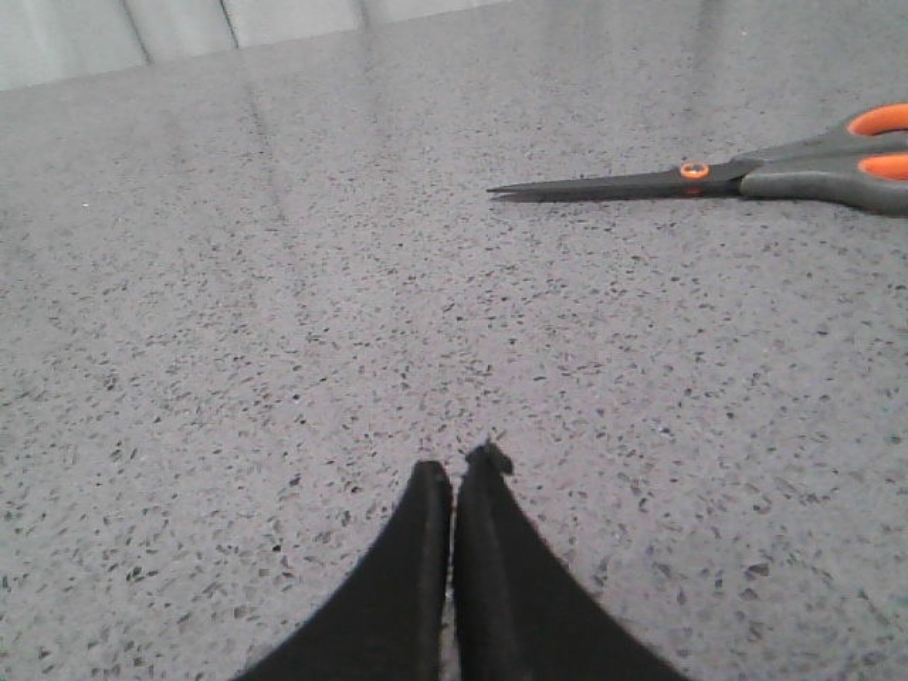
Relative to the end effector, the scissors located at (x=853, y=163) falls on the right.
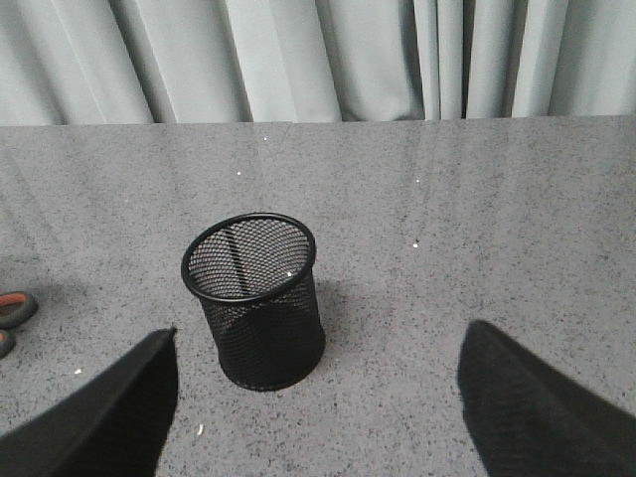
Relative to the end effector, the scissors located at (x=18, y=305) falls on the left.
